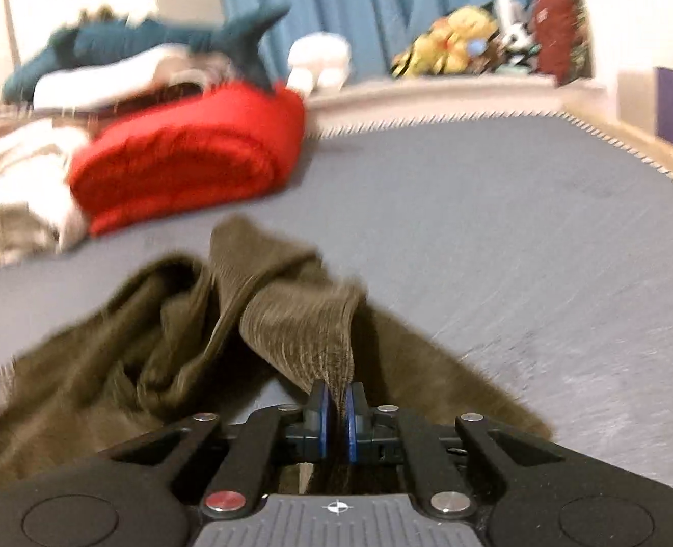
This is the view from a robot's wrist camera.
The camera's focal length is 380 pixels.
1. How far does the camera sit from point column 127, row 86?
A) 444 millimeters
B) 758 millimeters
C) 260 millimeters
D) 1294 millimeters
B
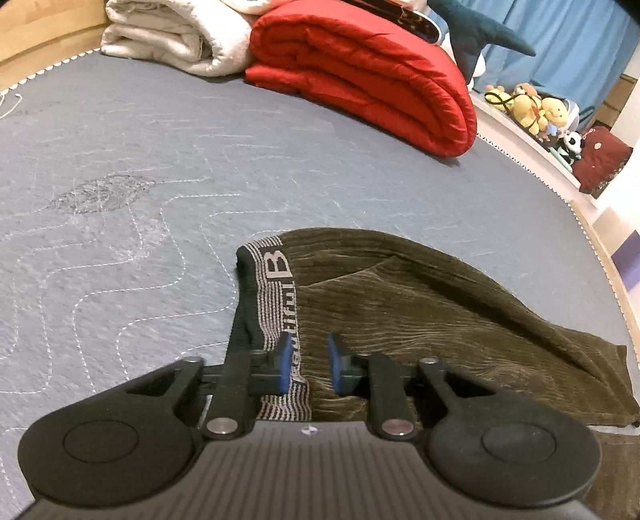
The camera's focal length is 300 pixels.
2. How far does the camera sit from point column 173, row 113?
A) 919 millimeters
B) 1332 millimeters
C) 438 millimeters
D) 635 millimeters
C
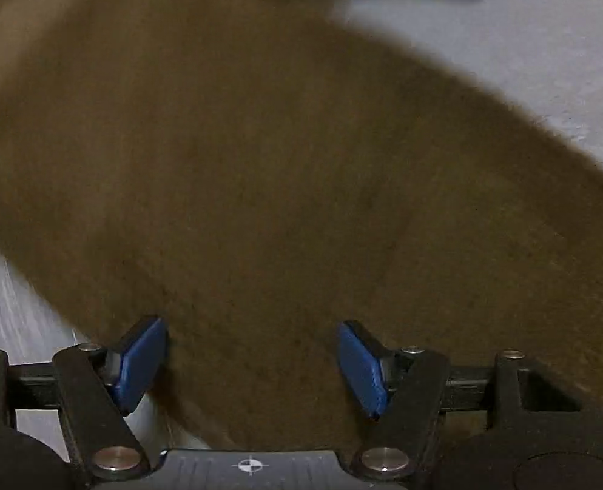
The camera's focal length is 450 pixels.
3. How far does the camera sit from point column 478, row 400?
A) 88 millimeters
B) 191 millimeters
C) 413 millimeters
A
